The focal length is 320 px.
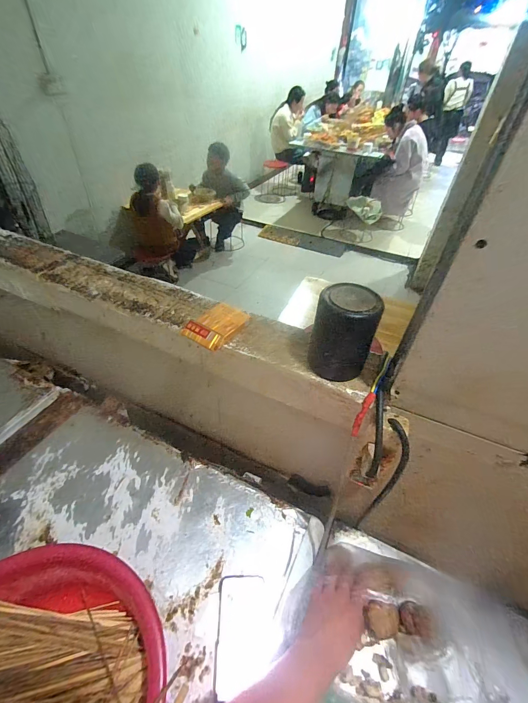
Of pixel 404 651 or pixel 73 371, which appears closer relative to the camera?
pixel 404 651

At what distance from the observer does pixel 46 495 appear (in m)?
0.69

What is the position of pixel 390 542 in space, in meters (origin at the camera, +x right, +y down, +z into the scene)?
(0.287, 0.433, 0.716)

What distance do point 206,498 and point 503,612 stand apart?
61.0cm

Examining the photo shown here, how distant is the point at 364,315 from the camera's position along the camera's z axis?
0.40 metres

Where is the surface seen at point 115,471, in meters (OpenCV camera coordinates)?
(-0.343, 0.278, 0.729)

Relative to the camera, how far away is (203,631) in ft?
1.73

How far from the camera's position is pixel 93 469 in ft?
2.42

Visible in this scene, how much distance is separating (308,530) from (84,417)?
2.123 ft

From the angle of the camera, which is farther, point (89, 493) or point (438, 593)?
point (89, 493)

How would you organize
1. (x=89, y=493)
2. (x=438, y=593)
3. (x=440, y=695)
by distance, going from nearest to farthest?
(x=440, y=695)
(x=438, y=593)
(x=89, y=493)

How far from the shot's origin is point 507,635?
22.90 inches

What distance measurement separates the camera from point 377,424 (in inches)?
17.13

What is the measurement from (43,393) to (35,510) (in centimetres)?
37.1

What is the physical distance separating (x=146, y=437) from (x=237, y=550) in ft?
1.14

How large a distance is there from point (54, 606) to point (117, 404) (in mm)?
480

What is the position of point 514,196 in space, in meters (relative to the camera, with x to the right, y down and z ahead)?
(0.201, -0.125, 0.254)

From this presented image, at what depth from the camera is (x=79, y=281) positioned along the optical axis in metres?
0.65

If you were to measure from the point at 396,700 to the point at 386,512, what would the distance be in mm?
284

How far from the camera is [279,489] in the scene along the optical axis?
2.523 ft

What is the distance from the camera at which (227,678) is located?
0.48 meters

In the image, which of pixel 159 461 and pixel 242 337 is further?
pixel 159 461

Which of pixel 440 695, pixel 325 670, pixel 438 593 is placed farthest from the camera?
pixel 438 593
